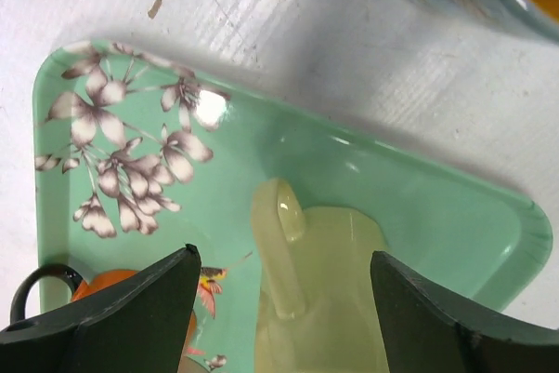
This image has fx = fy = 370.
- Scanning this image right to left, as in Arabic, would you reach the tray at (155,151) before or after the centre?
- after
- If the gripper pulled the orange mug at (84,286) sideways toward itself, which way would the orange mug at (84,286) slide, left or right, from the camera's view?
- right
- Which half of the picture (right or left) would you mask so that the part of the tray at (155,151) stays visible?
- right
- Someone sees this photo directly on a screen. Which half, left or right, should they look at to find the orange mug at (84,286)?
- left
